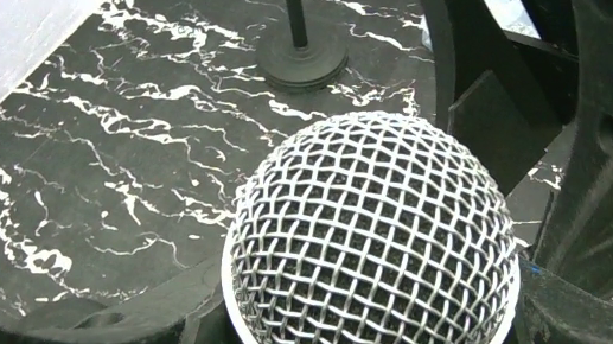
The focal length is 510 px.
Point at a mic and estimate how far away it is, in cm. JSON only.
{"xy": [370, 262], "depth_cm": 7.6}
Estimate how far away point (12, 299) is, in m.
0.457
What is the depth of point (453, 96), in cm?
19.0
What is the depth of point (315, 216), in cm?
7.8
